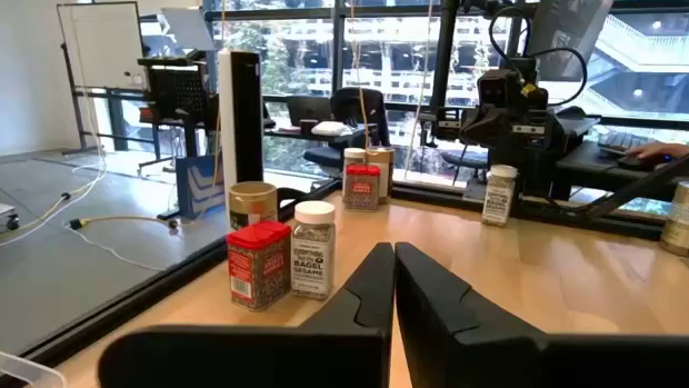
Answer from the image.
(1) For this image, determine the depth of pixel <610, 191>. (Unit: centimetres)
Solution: around 87.4 cm
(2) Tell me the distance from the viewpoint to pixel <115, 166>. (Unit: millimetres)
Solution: around 4131 mm
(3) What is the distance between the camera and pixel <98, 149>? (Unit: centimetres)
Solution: around 428.9 cm
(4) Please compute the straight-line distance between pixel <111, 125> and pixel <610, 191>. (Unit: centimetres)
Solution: around 485.9 cm
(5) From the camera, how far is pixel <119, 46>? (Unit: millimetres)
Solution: around 3489 mm
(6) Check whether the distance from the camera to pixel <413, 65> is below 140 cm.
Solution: no
